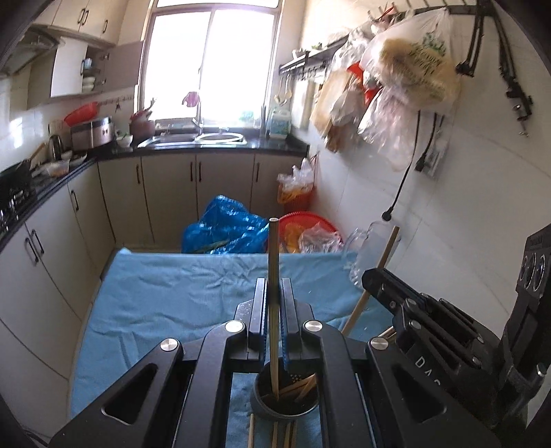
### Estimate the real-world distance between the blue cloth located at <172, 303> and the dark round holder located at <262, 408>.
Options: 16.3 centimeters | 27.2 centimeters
27.2 centimeters

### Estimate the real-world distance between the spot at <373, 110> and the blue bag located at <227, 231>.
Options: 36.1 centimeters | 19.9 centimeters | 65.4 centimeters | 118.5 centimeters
65.4 centimeters

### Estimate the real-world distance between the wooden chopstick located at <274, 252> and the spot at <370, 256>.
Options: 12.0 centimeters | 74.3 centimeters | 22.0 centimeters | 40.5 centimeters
40.5 centimeters

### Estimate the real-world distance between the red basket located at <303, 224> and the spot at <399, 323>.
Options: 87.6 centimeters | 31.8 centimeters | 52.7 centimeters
87.6 centimeters

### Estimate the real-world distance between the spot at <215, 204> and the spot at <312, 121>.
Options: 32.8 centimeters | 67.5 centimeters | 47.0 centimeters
67.5 centimeters

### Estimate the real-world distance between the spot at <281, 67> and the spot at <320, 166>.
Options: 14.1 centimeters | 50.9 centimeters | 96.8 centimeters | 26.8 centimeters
96.8 centimeters

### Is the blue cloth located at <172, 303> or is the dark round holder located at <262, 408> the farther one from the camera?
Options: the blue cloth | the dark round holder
the blue cloth

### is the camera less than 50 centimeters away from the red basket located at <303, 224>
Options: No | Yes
No

